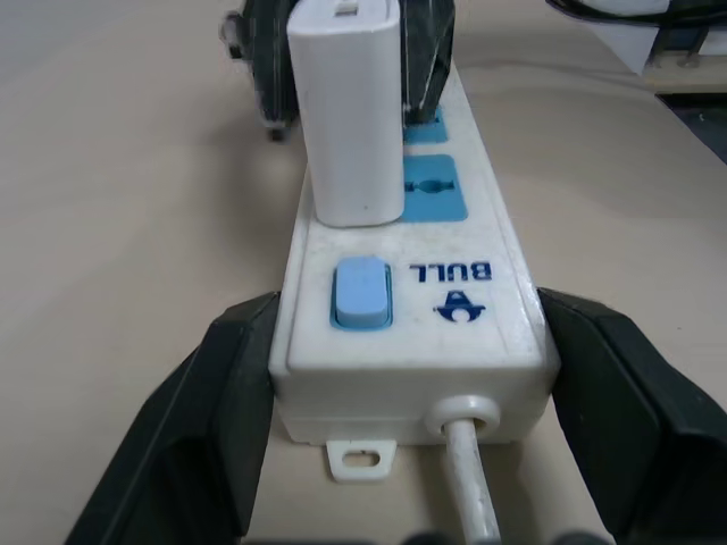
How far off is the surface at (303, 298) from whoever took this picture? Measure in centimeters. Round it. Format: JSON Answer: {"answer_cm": 10}
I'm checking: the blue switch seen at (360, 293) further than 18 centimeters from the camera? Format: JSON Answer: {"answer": false}
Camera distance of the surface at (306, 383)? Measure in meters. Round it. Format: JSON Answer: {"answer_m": 0.09}
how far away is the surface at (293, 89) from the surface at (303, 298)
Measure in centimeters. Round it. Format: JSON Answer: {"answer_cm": 5}
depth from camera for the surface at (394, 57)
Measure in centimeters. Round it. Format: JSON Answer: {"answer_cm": 9}
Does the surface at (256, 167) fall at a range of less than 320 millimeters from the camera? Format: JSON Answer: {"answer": true}
